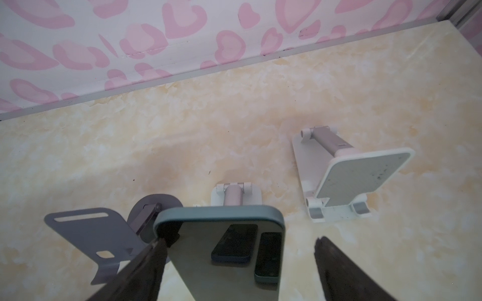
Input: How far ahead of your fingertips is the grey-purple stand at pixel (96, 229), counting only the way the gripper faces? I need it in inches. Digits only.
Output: 1.4
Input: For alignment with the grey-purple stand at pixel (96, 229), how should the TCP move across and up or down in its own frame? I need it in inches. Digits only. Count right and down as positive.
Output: (-4.6, +1.1)
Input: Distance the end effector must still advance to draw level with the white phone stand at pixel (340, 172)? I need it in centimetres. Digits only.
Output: 5.7
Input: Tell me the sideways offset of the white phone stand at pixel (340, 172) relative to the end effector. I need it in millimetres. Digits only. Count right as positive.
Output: +87
